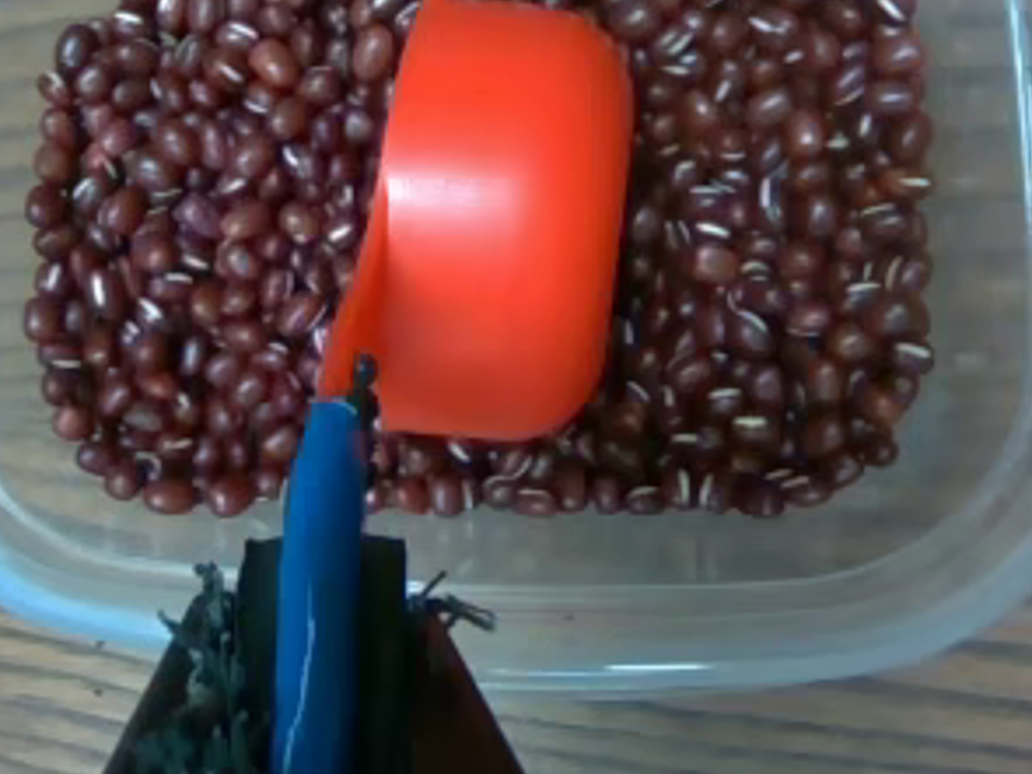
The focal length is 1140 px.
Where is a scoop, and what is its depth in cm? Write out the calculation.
Location: (481, 288)
Opposite edges: (444, 435), (550, 10)
Apparent span = √((550 − 444)² + (435 − 10)²) = 438 px
Real span ≈ 5.5 cm
Distance = focal length × real span ÷ apparent span = 1140 × 5.5 ÷ 438 = 14.3 cm
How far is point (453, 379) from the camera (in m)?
0.14
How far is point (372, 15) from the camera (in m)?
0.17
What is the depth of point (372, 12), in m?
0.17
